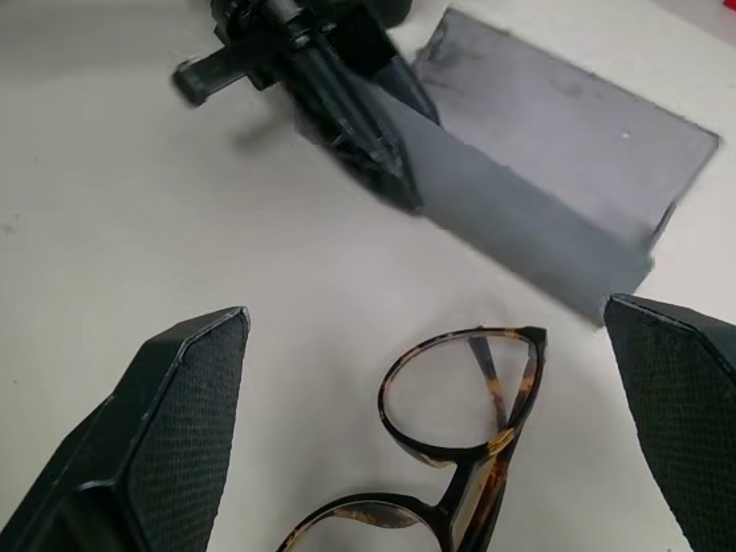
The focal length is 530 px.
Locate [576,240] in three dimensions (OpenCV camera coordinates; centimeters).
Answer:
(7.4, -1.2, 18.6)

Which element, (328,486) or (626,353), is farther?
(328,486)

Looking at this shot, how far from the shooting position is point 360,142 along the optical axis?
0.200 m

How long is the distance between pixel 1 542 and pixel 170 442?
1.9cm

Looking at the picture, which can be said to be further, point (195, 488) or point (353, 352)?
point (353, 352)

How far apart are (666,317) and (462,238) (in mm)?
131

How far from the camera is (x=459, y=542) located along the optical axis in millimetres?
137

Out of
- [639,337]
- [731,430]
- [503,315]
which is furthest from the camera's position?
[503,315]

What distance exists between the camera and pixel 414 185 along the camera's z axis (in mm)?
207

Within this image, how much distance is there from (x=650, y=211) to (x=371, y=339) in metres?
0.142

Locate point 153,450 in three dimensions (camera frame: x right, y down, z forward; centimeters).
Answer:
(-2.6, 2.1, 6.2)

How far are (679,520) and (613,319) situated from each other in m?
0.036

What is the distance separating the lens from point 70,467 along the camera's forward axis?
0.058 m

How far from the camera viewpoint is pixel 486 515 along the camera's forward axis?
0.465 ft

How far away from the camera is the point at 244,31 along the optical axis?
190mm

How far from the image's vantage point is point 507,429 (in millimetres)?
159

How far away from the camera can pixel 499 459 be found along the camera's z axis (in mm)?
153

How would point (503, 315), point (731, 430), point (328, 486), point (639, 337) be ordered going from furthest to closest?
point (503, 315) → point (328, 486) → point (639, 337) → point (731, 430)

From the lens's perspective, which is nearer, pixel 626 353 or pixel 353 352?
pixel 626 353

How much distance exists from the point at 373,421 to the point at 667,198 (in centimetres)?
17.2

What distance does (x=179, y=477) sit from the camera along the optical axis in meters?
0.068

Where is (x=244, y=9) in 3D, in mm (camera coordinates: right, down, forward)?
(-43, -93, 185)

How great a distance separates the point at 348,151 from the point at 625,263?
111mm
